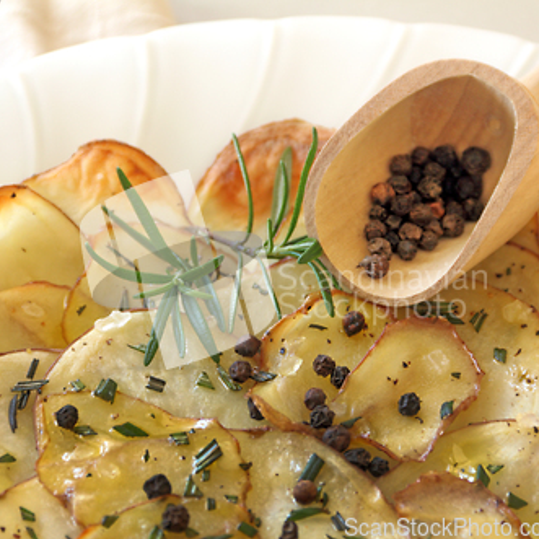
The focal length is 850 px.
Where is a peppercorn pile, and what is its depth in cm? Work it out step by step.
Pixel: (422, 204)
Opposite edges: (359, 264), (482, 148)
Apparent size = sqrt((482 - 359)^2 + (264 - 148)^2) = 169 px
Real size ≈ 4.3 cm
Depth = focal length * real size / apparent size = 850 * 4.3 / 169 = 21.6 cm
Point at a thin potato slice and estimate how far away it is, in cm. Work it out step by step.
Pixel: (127, 458)
Opposite edges: (39, 448), (240, 461)
Apparent size = sqrt((240 - 39)^2 + (461 - 448)^2) = 201 px
Real size ≈ 4.0 cm
Depth = focal length * real size / apparent size = 850 * 4.0 / 201 = 16.9 cm
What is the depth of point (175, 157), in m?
0.238
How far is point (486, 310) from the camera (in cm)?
19.7
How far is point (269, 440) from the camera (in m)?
0.177
